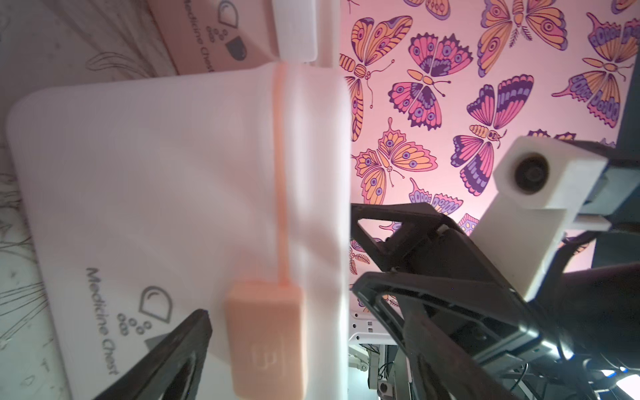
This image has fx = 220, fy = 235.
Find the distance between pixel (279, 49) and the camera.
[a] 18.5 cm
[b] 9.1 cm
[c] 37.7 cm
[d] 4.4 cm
a
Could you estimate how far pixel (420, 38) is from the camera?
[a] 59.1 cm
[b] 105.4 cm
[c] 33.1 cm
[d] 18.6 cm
a
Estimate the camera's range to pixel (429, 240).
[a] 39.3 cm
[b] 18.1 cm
b
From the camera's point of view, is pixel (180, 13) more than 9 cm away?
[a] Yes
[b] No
a
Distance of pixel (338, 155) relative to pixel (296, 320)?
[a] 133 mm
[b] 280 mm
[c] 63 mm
c
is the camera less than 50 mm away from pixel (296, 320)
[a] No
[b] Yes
a
